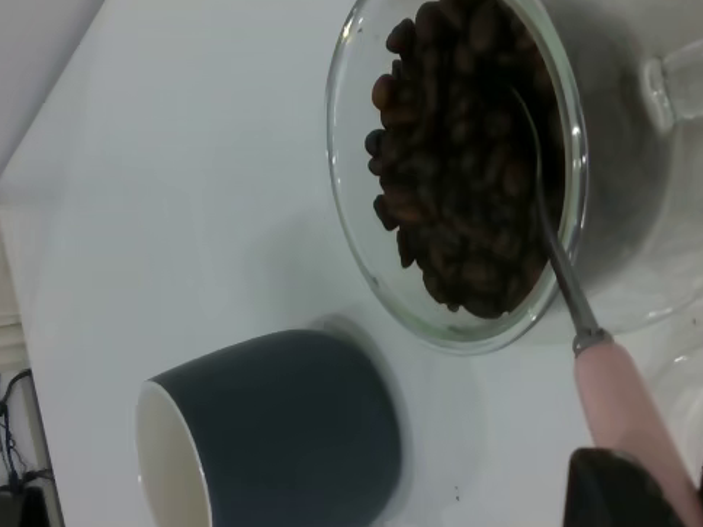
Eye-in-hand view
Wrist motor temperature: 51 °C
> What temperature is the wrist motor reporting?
The wrist motor is reporting 51 °C.
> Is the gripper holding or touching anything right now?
Yes, it appears to be holding the pink handle of a utensil.
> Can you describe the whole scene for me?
A glass bowl of dark brown beans sits on a white surface, with a metal utensil with a pink handle reaching into it. Nearby is a dark grey cup with a white inside, and clear glassware stands on the right. Some dark cables are visible past the edge of the surface on the left.
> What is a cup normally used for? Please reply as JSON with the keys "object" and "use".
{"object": "cup", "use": "holding drinks"}
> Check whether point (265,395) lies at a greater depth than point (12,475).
no
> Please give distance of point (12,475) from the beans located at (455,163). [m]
1.373 metres
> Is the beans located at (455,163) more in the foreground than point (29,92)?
yes
